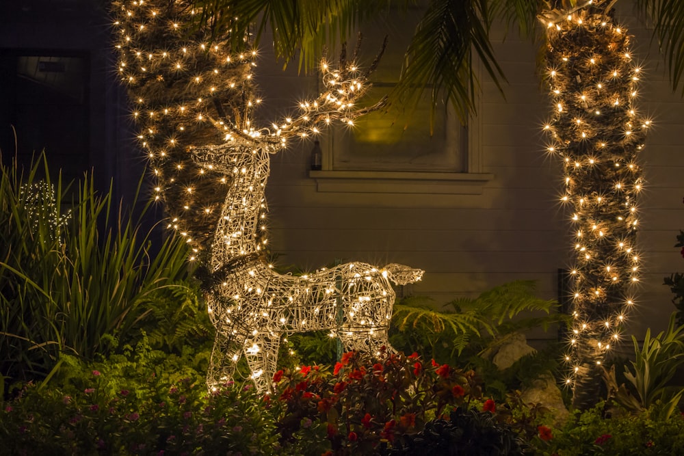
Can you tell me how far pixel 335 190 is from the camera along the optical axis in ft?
23.9

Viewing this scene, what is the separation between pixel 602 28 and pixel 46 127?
21.7 ft

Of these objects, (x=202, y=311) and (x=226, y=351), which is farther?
(x=202, y=311)

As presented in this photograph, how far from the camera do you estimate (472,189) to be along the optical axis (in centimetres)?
748

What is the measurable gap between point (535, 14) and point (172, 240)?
11.2 feet

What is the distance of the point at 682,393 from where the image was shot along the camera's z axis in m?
5.27

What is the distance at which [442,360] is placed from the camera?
236 inches

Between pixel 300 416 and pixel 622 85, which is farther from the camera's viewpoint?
pixel 622 85

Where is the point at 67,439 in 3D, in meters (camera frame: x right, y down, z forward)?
(-1.27, 0.98, 3.39)

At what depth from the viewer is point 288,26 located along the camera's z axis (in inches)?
178

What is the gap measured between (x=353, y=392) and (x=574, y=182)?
2.45 metres

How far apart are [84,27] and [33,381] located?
16.3ft

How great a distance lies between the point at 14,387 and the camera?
4.78 meters

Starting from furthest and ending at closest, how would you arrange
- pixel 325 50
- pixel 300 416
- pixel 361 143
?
1. pixel 361 143
2. pixel 325 50
3. pixel 300 416

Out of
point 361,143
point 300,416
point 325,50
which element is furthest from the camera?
point 361,143

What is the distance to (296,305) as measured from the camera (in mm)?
4508

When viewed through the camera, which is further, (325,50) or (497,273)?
(497,273)

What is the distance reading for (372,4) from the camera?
5324 mm

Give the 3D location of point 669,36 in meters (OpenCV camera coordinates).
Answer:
(1.92, -1.12, 4.30)

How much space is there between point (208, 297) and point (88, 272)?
1428 mm

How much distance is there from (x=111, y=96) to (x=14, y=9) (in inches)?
65.2

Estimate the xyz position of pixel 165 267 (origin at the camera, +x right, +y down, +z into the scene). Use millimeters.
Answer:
(-1493, 336, 6219)

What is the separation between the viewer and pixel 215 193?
6.11 m
